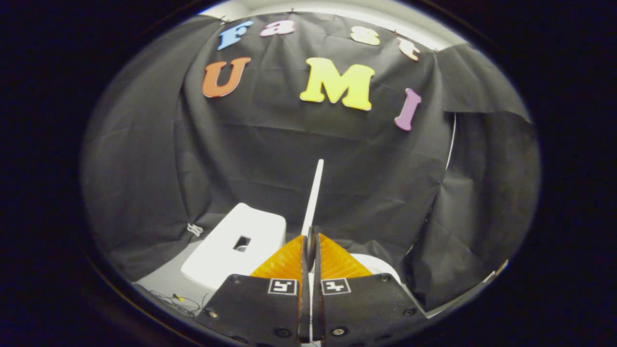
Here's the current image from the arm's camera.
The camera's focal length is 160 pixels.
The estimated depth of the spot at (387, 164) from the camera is 36.2 inches.
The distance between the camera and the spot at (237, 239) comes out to 14.0 inches.
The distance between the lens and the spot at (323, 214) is 43.4 inches.
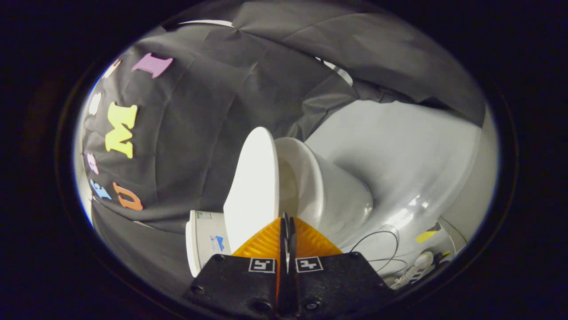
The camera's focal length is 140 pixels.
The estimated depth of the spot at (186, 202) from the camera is 36.8 inches.
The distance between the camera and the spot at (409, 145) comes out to 17.9 inches.
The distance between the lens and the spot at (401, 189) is 17.1 inches.
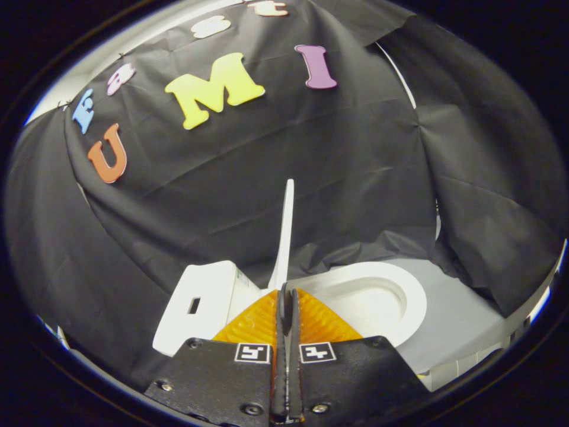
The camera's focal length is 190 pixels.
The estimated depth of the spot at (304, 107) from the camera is 29.2 inches.
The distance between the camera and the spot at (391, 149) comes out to 32.5 inches.
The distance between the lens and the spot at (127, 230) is 35.5 inches.
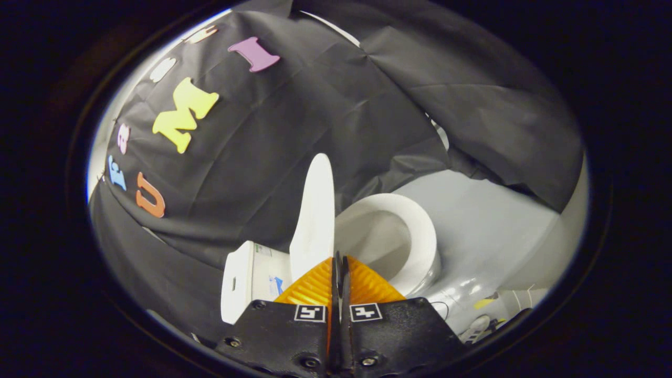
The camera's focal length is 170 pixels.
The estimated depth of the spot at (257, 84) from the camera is 23.1 inches.
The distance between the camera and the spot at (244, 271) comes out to 15.4 inches.
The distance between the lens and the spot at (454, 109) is 20.0 inches.
